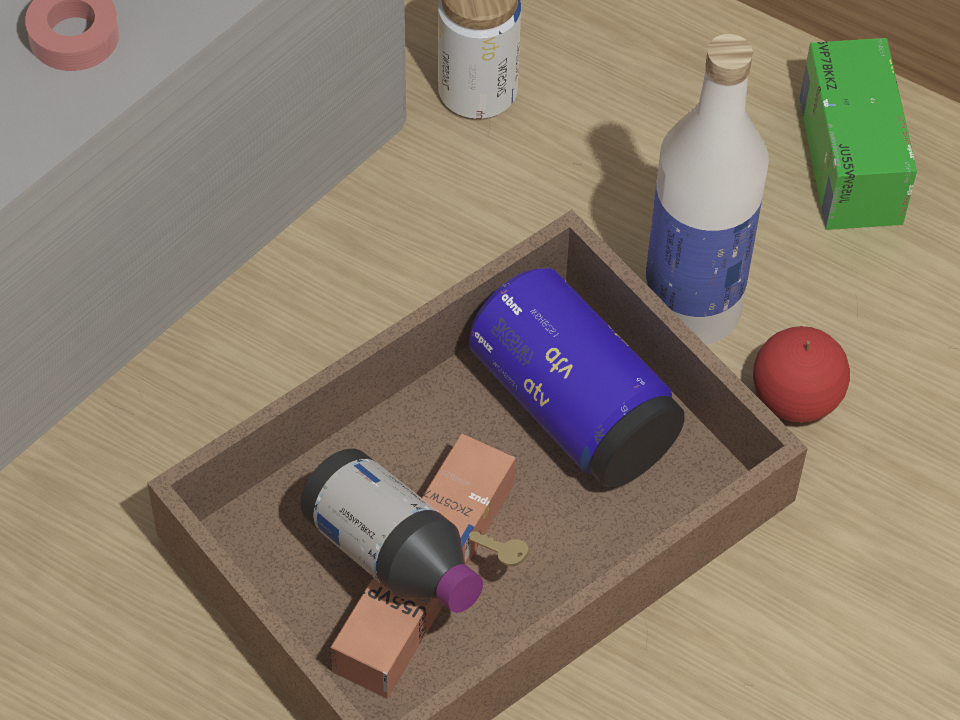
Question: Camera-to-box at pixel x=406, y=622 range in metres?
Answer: 1.77 meters

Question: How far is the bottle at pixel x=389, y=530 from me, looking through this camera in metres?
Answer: 1.74 meters

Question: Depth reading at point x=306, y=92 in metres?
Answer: 1.89 meters

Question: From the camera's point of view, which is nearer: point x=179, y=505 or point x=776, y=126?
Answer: point x=179, y=505

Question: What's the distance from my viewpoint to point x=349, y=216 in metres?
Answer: 2.00 meters

